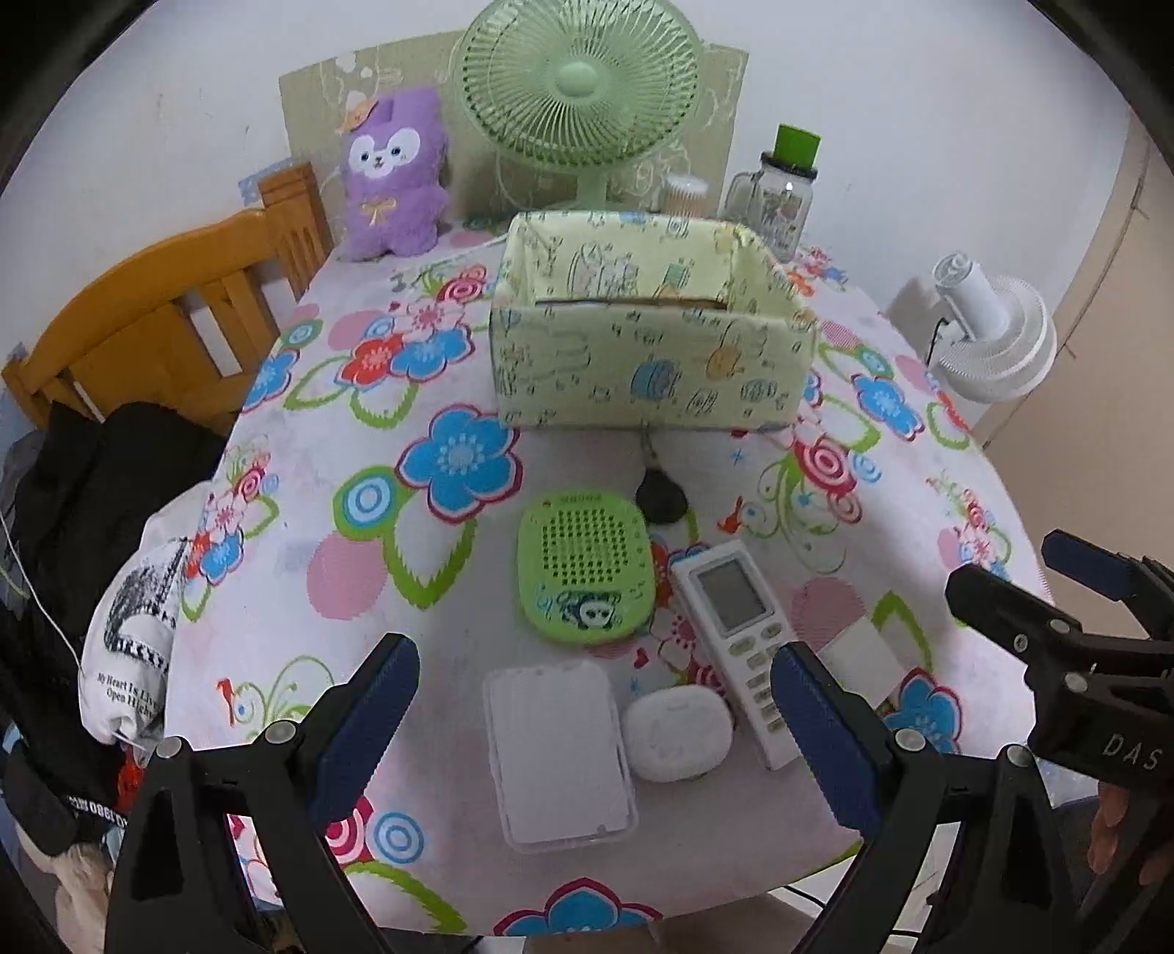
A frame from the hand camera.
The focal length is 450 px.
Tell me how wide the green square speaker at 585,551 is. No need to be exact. 7 centimetres
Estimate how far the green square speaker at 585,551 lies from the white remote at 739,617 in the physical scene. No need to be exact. 9 centimetres
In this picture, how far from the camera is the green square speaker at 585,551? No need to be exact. 25 centimetres
